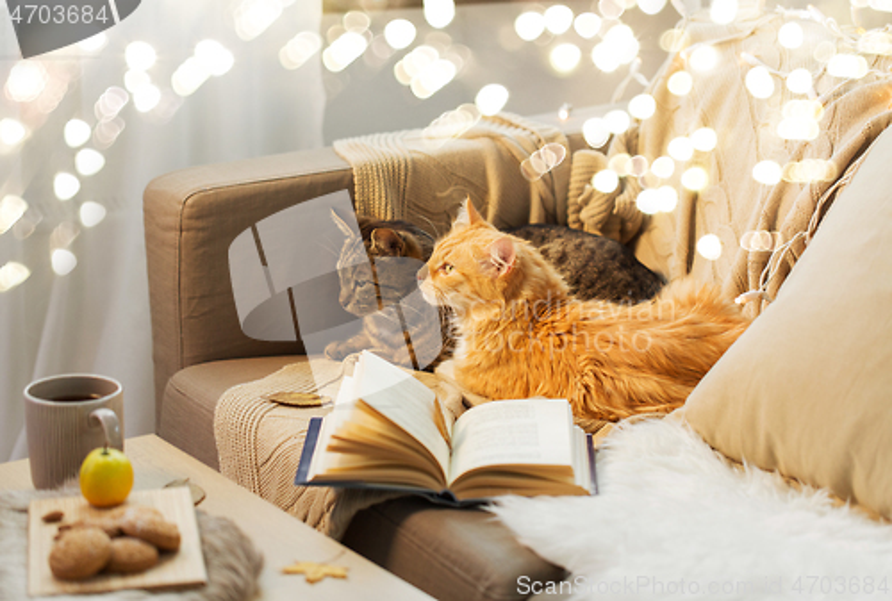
What depth does the camera see the open book at 437,444 at in inches?
Answer: 38.7
what is distance of the grey tabby cat at 429,327 to the camera
Measure in inches.
Answer: 51.1
Where along the depth axis is the ceramic mug at 70,423, counting from the camera in inches?
Answer: 35.7
Is point 541,345 nearer to the point the photo was taken from than point 787,514? True or false?
Answer: false
Which is closest to the camera between the ginger cat at 568,330 and point 505,498?
Answer: point 505,498
